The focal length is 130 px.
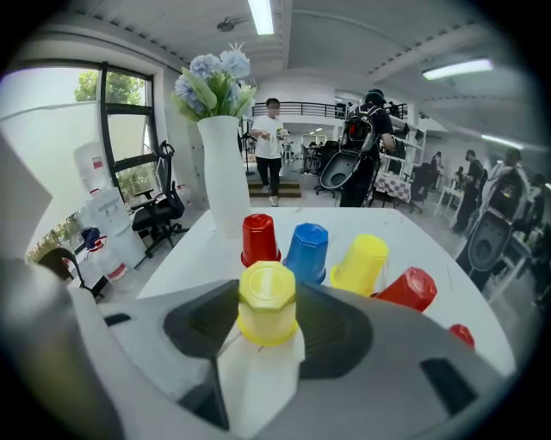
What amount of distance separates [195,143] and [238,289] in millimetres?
2440

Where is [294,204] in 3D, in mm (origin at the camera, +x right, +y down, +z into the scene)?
(465, -283, 2268)

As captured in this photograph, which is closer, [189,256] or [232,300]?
[232,300]

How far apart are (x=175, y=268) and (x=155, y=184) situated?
262.0cm

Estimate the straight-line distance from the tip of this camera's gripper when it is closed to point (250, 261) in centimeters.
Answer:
10.4

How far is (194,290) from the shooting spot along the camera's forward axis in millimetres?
68

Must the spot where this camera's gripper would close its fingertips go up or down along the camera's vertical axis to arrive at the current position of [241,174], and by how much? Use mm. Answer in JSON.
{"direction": "up", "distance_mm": 144}

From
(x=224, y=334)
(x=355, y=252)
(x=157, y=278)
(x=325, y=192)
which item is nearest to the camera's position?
(x=224, y=334)

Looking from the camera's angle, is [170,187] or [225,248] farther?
[170,187]

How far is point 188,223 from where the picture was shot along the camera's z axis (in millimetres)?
1796

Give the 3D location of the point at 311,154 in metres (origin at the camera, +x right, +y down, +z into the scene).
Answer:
(1.286, -1.990, 3.580)

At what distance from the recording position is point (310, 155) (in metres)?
3.59

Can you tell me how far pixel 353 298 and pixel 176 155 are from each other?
8.331 feet

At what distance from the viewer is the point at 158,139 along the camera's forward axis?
5.232 ft

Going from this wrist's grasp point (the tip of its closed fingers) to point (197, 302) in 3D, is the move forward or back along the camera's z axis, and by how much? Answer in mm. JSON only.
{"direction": "back", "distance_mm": 49}

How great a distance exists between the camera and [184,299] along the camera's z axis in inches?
2.16

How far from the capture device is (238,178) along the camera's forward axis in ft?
0.79

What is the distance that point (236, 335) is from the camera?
0.401 ft

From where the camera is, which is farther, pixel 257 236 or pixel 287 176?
pixel 287 176

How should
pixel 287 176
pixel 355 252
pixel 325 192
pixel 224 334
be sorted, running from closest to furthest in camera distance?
pixel 224 334, pixel 355 252, pixel 325 192, pixel 287 176

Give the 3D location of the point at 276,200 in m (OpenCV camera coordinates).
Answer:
(0.150, -0.357, 2.375)

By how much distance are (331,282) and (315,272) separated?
3.9 cm

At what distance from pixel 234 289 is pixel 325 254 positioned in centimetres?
12.7

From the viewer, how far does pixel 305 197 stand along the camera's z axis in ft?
8.31

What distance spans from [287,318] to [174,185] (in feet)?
5.32

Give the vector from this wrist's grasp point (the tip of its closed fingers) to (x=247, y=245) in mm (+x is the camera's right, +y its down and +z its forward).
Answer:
(-26, -13, 93)

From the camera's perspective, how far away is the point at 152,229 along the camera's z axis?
131.1 cm
